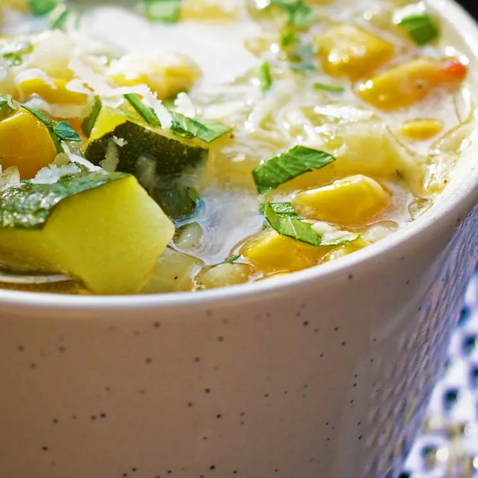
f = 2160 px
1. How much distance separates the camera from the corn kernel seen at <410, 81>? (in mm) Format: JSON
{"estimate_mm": 337}
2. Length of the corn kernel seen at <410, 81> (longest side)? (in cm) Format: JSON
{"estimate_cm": 1.7}
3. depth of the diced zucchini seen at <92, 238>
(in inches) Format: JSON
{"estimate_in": 11.1}
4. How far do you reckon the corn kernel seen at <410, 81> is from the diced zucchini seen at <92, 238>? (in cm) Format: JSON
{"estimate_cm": 7.7}
